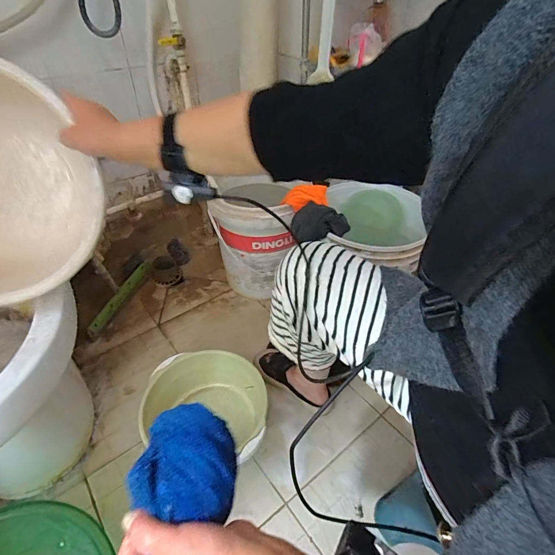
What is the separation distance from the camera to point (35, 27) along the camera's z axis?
2.568ft

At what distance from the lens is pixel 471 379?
24.1cm

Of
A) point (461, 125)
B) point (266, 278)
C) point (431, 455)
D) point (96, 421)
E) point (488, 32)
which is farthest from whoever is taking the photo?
point (266, 278)

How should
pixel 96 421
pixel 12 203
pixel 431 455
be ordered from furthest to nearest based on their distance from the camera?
1. pixel 96 421
2. pixel 12 203
3. pixel 431 455

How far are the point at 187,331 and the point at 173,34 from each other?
80.8 cm

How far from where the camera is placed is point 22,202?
0.587 meters

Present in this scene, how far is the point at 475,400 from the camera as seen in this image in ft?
0.777

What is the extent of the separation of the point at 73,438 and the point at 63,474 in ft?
0.231

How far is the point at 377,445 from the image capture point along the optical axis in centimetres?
80.1

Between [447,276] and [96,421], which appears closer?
[447,276]

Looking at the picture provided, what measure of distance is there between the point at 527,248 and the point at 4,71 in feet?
2.016

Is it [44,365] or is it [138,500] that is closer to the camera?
[138,500]

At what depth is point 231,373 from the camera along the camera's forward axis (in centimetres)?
87.0

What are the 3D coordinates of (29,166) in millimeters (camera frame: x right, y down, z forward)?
(-407, -182, 575)

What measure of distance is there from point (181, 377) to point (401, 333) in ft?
2.166

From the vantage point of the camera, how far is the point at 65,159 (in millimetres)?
588

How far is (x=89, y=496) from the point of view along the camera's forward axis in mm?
720

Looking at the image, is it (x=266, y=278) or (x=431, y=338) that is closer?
(x=431, y=338)

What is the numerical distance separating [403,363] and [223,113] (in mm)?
316

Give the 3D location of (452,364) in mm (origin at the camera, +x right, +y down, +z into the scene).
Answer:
(129, 64, 259)

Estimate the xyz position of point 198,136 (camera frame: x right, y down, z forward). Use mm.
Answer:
(-90, -160, 397)

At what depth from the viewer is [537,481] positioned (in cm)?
18.9

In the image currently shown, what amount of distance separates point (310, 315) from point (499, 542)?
363 millimetres
